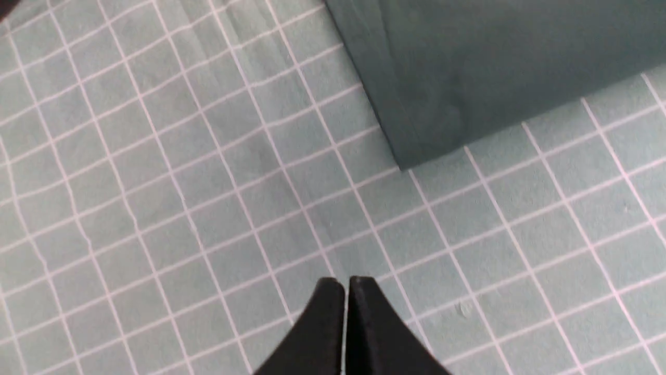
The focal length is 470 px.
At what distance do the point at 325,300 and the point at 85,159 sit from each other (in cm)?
40.0

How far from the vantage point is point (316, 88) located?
1.314ft

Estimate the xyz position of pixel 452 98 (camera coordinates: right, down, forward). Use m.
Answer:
(0.095, -0.077, 0.381)

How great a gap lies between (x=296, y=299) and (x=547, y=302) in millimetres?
193

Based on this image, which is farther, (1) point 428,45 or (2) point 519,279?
(1) point 428,45

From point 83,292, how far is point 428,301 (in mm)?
297

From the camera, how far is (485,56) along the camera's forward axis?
1.242 feet

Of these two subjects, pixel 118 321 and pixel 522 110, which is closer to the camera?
pixel 522 110

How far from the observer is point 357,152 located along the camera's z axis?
1.277ft

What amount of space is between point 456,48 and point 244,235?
234 mm

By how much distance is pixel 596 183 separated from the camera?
1.178 feet

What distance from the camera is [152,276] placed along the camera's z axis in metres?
0.41

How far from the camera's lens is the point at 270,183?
39.8 cm

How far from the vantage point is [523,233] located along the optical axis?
36.3cm

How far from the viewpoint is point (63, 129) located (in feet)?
1.43

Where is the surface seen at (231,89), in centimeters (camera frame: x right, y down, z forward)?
(-9.0, -9.1, 41.1)

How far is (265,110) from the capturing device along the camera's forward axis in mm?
404

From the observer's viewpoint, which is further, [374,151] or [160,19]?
[160,19]

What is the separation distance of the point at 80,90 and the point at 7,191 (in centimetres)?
11.5

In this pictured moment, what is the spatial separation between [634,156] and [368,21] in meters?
0.23

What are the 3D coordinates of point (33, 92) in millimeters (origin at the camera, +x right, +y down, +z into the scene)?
(-283, -94, 443)
